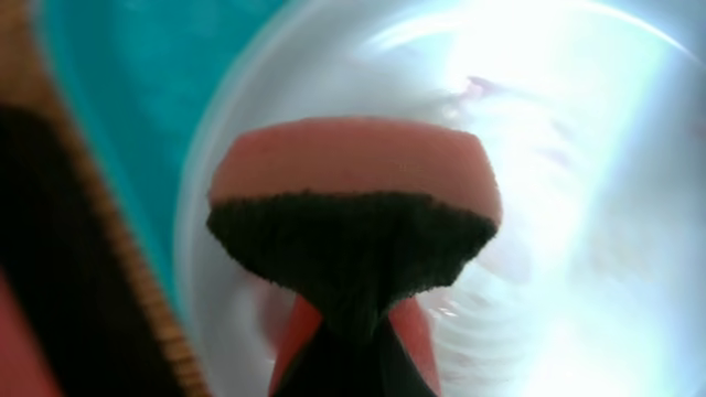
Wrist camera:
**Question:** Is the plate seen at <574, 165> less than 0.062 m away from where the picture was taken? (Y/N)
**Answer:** N

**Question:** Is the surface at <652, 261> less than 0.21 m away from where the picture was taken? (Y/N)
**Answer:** Y

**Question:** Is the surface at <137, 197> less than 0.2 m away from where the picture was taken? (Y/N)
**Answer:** Y

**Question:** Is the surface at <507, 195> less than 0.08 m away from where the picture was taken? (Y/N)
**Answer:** N

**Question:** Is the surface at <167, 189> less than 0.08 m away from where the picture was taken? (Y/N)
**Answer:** N

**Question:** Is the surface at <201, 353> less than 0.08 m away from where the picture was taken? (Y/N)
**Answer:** N

